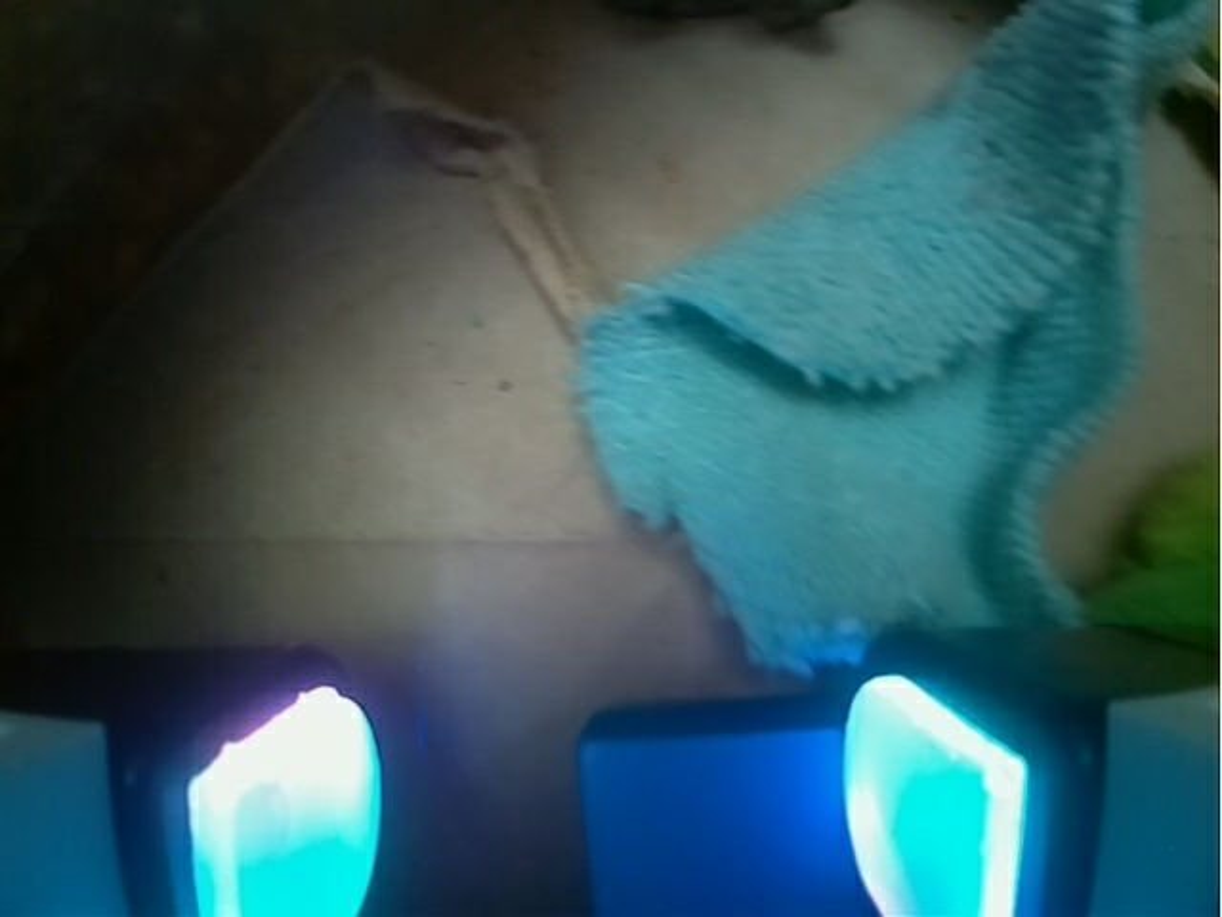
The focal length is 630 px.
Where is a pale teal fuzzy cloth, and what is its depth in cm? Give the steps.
Position in the image: (881, 419)
Edges: (684, 266), (1130, 364)
Size in pixels = √((1130 - 684)² + (364 - 266)²) = 457 px
True size ≈ 6.2 cm
Distance from the camera = focal length × true size / size in pixels = 630 × 6.2 / 457 = 8.5 cm
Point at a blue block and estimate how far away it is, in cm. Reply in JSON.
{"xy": [718, 812], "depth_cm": 8.5}
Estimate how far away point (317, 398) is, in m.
0.112
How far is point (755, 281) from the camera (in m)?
0.090
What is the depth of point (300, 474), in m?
0.112
